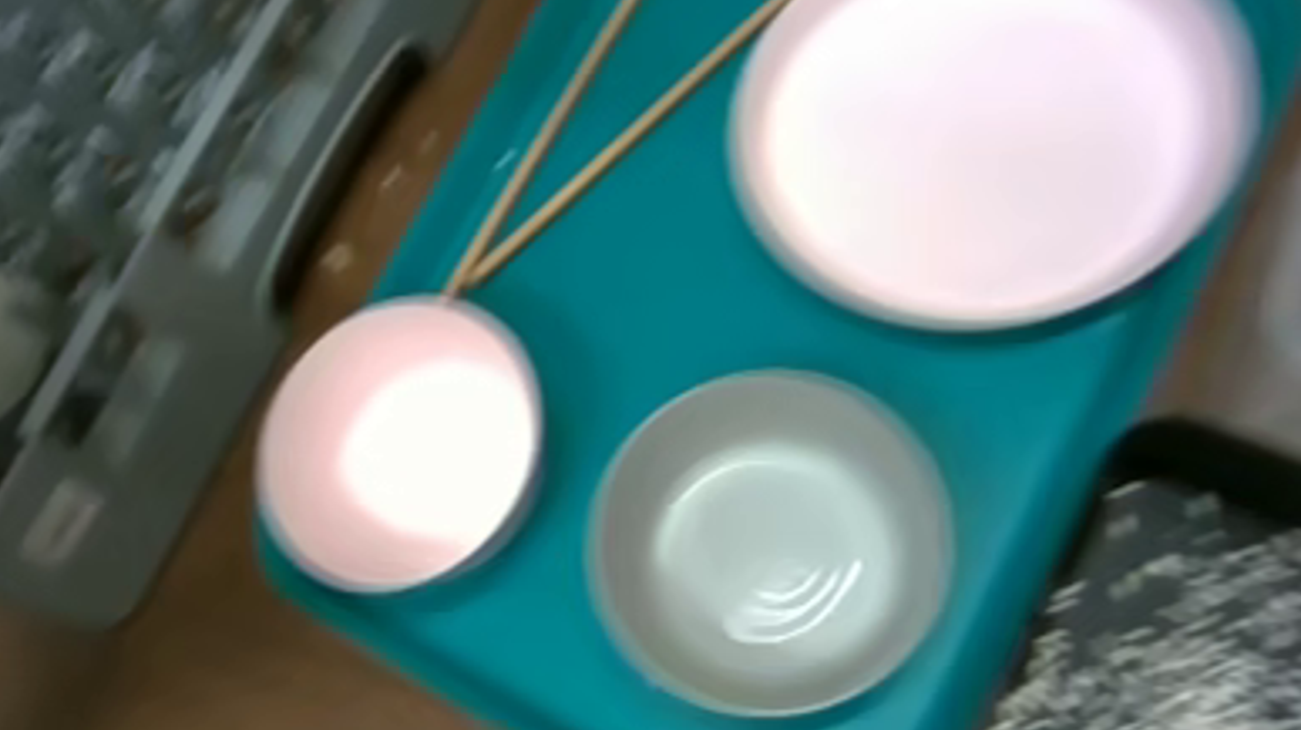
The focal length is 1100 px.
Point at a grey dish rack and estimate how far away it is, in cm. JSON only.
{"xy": [109, 38], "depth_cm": 61.6}
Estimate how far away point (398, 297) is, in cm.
50.4
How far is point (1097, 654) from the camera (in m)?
0.37
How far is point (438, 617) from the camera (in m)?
0.46
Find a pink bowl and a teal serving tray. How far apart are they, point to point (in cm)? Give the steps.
Pink bowl: at (398, 432), depth ≈ 46.3 cm
Teal serving tray: at (647, 297), depth ≈ 47.0 cm
Gap across the image ≈ 12.1 cm
Depth gap = 47.0 - 46.3 = 0.7 cm
Total distance = √(gap across the image² + depth gap²) = √(12.1² + 0.7²) = 12.1 cm
